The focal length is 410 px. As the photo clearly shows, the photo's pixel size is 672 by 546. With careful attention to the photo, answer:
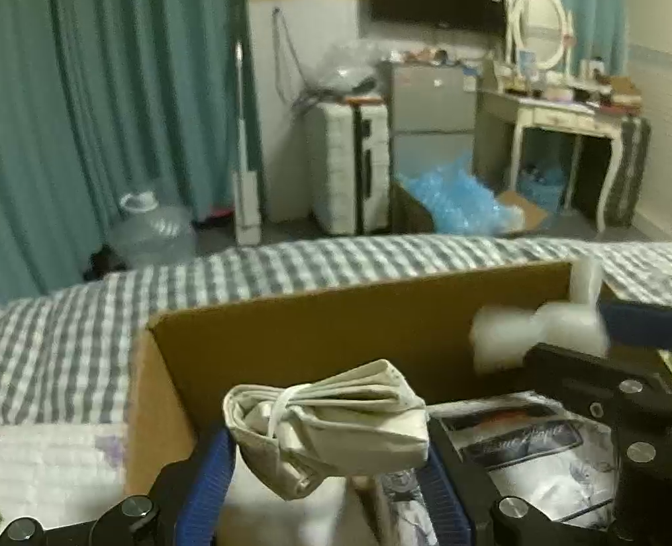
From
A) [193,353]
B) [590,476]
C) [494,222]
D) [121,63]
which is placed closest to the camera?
[590,476]

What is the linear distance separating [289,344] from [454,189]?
1.345 m

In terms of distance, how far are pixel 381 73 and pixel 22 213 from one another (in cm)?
146.3

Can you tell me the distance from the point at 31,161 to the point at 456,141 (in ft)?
5.676

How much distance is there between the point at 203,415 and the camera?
167 millimetres

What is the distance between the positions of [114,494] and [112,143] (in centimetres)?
193.8

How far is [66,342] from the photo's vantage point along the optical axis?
0.950ft

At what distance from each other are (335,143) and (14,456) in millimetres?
1496

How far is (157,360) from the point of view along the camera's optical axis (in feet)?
0.462

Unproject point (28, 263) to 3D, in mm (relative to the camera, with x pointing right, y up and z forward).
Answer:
(-1079, 71, 1143)

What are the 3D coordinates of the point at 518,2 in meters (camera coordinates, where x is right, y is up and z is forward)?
(0.941, 1.436, 1.618)

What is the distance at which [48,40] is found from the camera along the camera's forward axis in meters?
1.253

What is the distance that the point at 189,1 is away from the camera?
1495 mm

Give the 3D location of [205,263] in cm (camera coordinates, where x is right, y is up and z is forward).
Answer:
(-12.3, 1.1, 37.4)

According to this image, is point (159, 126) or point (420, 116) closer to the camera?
point (420, 116)

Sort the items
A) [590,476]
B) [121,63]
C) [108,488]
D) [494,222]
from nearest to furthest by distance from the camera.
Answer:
[590,476], [108,488], [494,222], [121,63]

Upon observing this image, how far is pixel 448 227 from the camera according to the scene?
53.25 inches

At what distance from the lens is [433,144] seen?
163.9 cm

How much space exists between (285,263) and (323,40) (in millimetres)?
1688

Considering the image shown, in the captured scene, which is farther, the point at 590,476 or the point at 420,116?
the point at 420,116

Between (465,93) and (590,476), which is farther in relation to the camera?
(465,93)

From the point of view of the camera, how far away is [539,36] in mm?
1733

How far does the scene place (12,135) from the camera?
3.461 feet
